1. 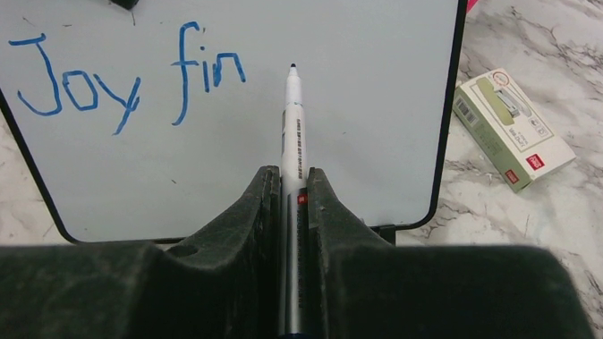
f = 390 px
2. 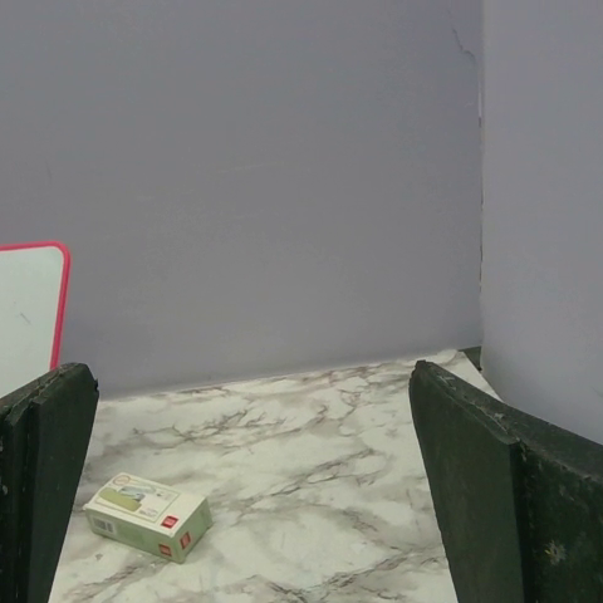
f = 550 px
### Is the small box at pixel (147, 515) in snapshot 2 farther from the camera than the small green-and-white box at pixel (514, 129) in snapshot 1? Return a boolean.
true

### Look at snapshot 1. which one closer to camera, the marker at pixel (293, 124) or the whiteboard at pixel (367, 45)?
marker

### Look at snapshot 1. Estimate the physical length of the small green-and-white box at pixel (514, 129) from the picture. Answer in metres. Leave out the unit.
0.109

